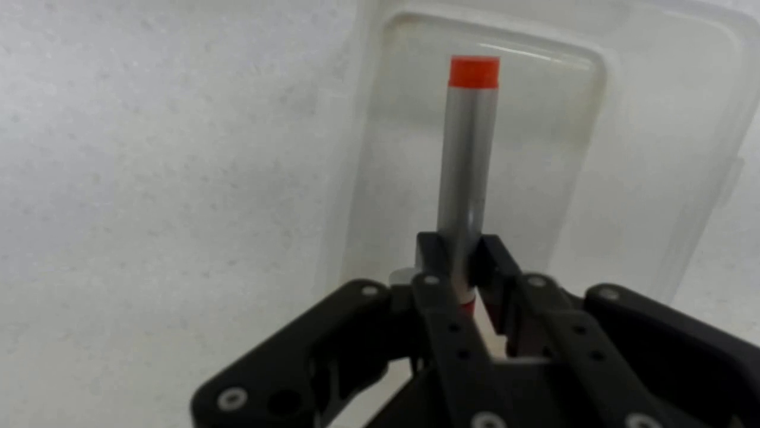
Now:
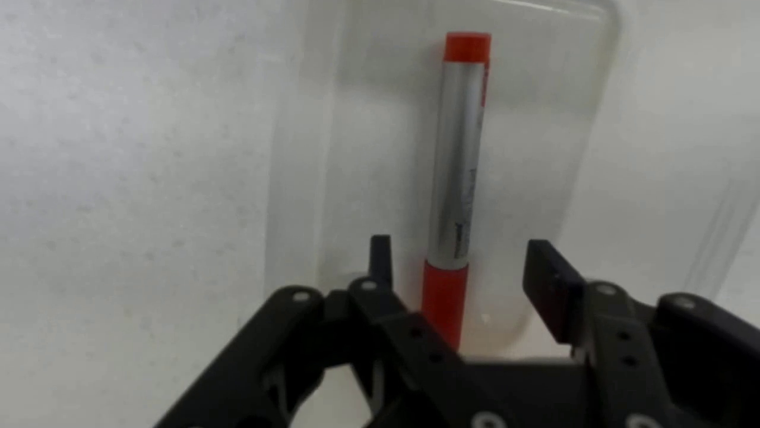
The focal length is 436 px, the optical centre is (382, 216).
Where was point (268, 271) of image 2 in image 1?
[308, 285]
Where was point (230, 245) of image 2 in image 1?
[276, 263]
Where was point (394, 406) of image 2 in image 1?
on the gripper
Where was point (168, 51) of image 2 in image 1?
[231, 100]
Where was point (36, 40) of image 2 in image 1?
[123, 94]
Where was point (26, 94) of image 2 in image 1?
[111, 138]
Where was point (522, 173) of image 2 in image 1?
[528, 195]
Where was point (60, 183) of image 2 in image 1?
[134, 212]
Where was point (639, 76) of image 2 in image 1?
[623, 112]
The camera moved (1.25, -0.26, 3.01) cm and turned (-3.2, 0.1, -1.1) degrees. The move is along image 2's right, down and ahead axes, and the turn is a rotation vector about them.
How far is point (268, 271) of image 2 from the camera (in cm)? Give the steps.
In image 1: (308, 285)
Lens distortion: small
With the camera's turn undone = (308, 285) rotated by (3.2, -0.1, 1.1) degrees = (307, 259)
Disparity in x = 307 - 268 = 39 px
Pixels from centre = 307 - 382 = -75 px
Depth = (focal length × move right - pixels from centre × move ahead) / disparity = (436 × 1.25 - (-75) × 3.01) / 39 = (545 - (-225.75)) / 39 = 770.75 / 39 = 19.8 cm
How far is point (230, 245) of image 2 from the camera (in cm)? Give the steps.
In image 1: (276, 263)
Lens distortion: small
With the camera's turn undone = (276, 263) rotated by (3.2, -0.1, 1.1) degrees = (275, 236)
Disparity in x = 275 - 230 = 45 px
Pixels from centre = 275 - 382 = -107 px
Depth = (focal length × move right - pixels from centre × move ahead) / disparity = (436 × 1.25 - (-107) × 3.01) / 45 = (545 - (-322.07)) / 45 = 867.07 / 45 = 19.3 cm
